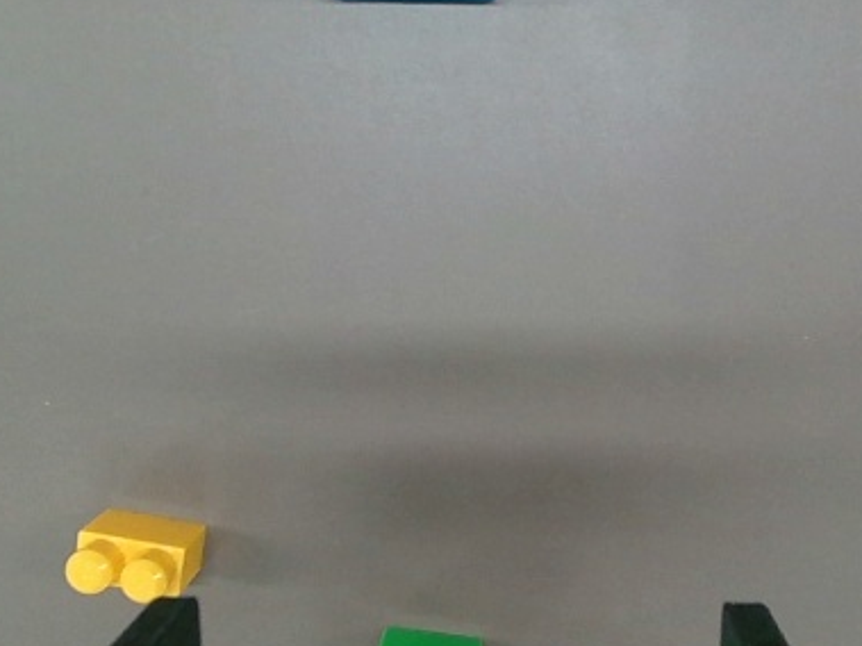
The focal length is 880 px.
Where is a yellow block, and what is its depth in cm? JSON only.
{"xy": [146, 556], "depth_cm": 51.0}
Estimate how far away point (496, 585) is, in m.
0.557
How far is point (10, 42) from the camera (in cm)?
51.2
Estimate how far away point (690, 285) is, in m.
0.533
